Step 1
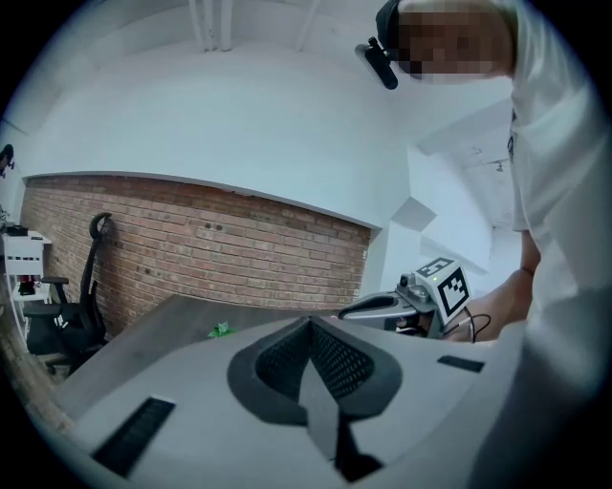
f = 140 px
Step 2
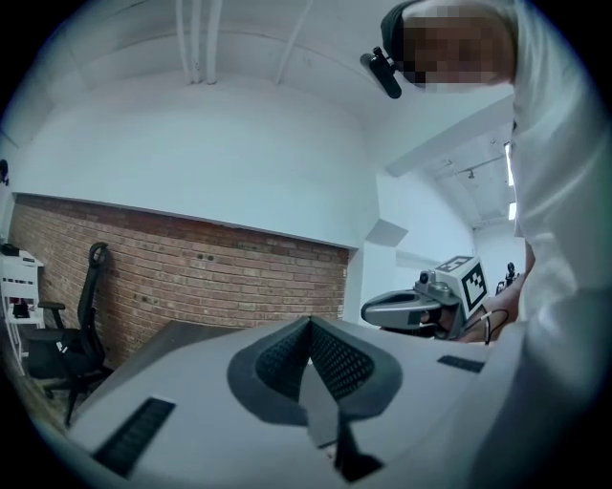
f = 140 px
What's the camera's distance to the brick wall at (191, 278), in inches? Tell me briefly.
It's about 30.6 in away.
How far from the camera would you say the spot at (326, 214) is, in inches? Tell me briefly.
The depth is 41.5 in.
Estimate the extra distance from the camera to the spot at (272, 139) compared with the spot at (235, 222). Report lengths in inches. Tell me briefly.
The gap is 6.1 in.
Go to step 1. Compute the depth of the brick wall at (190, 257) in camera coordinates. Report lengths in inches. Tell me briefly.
Looks like 28.6 in.
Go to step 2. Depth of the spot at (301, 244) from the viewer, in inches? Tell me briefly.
I'd estimate 43.2 in.
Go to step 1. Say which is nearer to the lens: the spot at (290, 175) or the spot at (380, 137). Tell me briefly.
The spot at (290, 175) is nearer.
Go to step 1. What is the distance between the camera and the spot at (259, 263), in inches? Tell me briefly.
33.7 in or so.
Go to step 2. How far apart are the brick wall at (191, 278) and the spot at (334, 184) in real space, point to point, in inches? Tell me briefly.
approx 49.2 in
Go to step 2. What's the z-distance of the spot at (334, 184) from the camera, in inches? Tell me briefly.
Depth: 44.1 in.
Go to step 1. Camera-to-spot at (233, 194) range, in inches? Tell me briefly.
It's about 31.4 in away.
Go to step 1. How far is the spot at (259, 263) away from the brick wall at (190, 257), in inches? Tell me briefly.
Best guess: 16.8 in.
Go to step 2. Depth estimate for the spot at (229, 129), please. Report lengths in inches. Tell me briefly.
Looks like 33.1 in.
